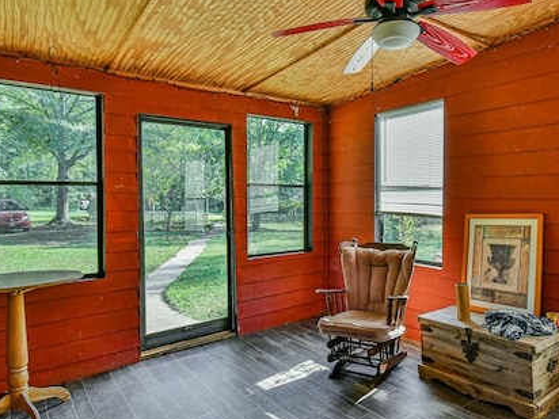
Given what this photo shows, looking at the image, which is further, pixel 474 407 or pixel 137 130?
pixel 137 130

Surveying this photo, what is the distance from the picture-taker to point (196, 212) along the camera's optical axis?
167 inches

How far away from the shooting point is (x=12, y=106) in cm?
346

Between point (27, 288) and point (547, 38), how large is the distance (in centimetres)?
402

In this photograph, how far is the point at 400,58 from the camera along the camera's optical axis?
3.56 m

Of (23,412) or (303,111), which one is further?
(303,111)

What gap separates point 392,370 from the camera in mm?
3345

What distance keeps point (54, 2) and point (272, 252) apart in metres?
3.01

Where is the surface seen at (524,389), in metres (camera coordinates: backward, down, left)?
(-2.49, 1.18, -1.60)

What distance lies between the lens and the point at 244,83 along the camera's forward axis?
13.6 ft

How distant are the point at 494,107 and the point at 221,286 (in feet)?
10.4

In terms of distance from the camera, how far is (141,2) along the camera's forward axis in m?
2.62

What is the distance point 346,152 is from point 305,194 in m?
0.72

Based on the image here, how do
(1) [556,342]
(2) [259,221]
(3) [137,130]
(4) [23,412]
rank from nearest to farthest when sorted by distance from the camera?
(1) [556,342] → (4) [23,412] → (3) [137,130] → (2) [259,221]

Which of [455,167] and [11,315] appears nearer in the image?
[11,315]

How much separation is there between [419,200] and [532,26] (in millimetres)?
1749

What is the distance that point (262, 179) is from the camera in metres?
4.65

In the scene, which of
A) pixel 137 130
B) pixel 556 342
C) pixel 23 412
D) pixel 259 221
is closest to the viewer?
pixel 556 342

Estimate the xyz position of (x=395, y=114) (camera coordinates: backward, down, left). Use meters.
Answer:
(-4.15, -1.00, -1.23)

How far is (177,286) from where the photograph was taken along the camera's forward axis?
13.8 ft

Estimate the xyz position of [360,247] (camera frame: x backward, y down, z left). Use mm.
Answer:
(-3817, 361, -781)

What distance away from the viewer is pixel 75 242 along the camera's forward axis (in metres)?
3.69

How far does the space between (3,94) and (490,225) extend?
4.00 metres
